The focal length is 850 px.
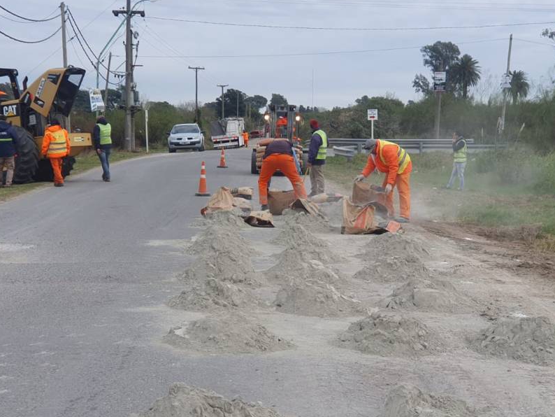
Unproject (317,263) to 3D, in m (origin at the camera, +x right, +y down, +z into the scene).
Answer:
(0.47, 0.64, 9.86)

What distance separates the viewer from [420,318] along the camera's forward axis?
7903mm

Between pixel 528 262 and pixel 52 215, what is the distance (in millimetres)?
8547

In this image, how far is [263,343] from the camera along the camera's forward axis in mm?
6698

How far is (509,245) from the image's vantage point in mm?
13515

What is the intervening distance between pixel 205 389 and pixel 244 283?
3.94 meters

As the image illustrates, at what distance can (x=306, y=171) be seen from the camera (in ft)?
87.9

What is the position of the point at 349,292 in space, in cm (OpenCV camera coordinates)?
(77, 90, 912)

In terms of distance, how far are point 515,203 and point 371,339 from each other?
44.8 ft

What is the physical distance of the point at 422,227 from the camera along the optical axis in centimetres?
1535

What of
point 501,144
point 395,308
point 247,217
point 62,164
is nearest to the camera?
point 395,308

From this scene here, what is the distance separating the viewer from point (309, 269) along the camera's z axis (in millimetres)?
9516

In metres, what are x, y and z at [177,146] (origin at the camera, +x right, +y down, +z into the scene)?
(-5.68, -3.53, 48.20)

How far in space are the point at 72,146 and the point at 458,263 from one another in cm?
1520

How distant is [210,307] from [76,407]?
2841 millimetres

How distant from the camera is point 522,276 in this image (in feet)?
34.9

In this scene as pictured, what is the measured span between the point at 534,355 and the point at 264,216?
824 cm

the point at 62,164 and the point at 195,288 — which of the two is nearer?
the point at 195,288

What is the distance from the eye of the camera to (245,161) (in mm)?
34717

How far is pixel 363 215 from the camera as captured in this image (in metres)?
13.8

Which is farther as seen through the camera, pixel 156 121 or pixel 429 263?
pixel 156 121

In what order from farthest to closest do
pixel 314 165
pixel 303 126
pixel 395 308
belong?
pixel 303 126, pixel 314 165, pixel 395 308

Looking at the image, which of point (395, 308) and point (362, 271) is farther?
point (362, 271)
